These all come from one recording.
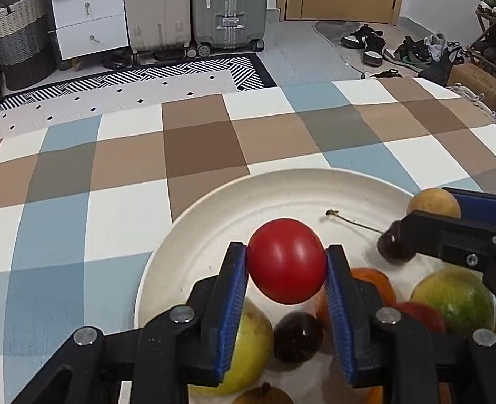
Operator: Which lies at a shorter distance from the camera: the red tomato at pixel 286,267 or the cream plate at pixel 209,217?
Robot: Measured from the camera, the closer of the red tomato at pixel 286,267 and the cream plate at pixel 209,217 is the red tomato.
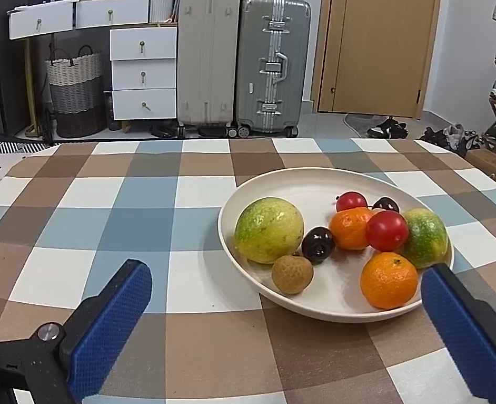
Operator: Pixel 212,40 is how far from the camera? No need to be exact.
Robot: Pixel 212,40 appears at a camera distance of 162 cm.
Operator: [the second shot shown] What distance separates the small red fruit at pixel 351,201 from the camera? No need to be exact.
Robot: The depth at the small red fruit at pixel 351,201 is 33 cm.
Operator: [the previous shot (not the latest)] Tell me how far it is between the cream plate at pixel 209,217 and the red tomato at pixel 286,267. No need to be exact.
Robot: The straight-line distance between the cream plate at pixel 209,217 and the red tomato at pixel 286,267 is 12 cm.
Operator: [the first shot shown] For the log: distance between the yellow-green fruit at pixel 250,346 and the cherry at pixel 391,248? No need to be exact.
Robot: A straight line from the yellow-green fruit at pixel 250,346 to the cherry at pixel 391,248 would be 13 cm long.
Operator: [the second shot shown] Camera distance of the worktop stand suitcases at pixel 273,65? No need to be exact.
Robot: In camera coordinates, the worktop stand suitcases at pixel 273,65 have a depth of 171 cm.
